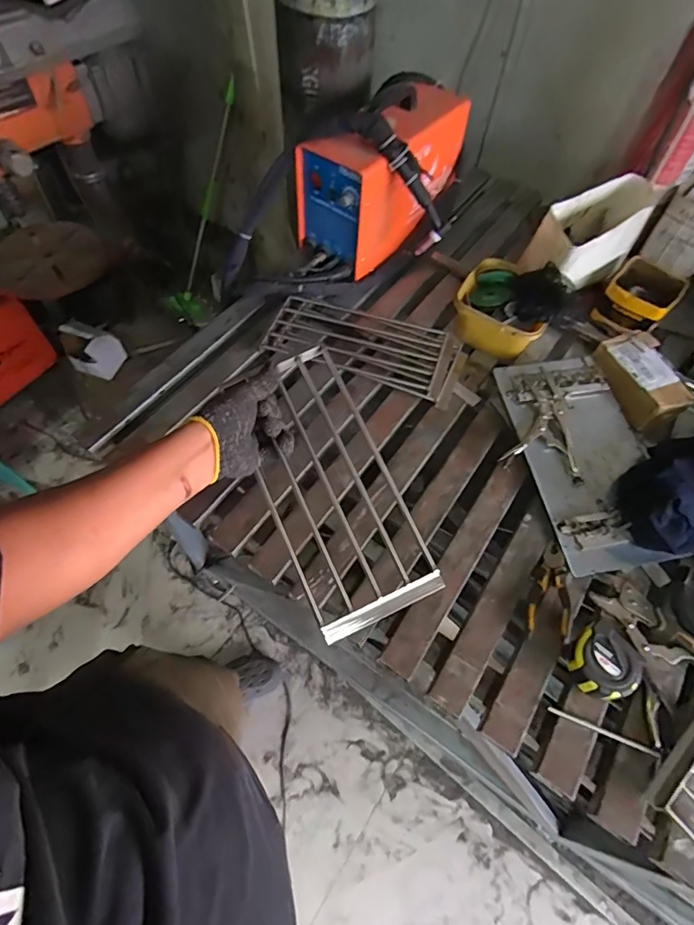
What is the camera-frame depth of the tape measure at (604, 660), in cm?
63.4
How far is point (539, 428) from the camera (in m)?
0.806
